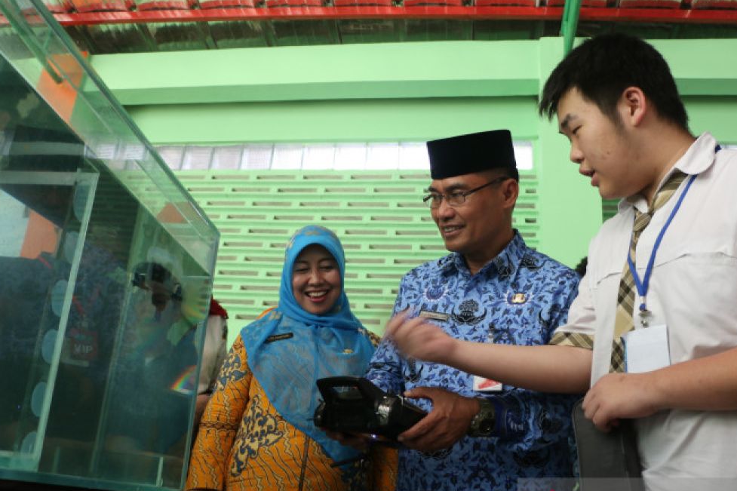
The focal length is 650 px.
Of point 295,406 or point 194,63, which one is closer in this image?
point 295,406

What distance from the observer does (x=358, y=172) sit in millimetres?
3878

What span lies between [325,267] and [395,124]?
7.17ft

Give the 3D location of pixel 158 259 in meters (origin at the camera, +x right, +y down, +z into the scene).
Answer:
(-0.49, 0.03, 1.51)

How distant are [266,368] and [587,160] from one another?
1.03 m

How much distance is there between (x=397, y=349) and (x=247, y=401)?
0.75m

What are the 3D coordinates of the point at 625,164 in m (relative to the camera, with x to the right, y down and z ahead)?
(0.45, -0.14, 1.12)

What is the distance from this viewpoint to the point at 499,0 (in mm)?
3641

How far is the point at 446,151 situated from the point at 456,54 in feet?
7.53

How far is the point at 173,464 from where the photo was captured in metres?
1.61

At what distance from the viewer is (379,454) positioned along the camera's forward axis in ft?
5.76

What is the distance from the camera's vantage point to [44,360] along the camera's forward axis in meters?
1.04

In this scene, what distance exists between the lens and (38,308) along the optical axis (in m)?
1.02

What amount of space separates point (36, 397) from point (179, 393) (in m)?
0.68

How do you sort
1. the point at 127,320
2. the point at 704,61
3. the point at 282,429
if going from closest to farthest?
the point at 127,320
the point at 282,429
the point at 704,61

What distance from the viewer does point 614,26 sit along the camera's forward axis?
12.8 feet

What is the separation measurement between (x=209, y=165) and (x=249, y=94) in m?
0.52

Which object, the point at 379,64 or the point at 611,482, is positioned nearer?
the point at 611,482

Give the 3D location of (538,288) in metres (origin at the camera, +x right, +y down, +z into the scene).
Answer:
(0.39, 0.10, 1.47)

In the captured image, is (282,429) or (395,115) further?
(395,115)

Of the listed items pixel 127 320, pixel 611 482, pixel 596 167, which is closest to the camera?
pixel 611 482

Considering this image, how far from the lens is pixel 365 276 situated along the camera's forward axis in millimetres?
3644

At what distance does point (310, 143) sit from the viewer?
160 inches
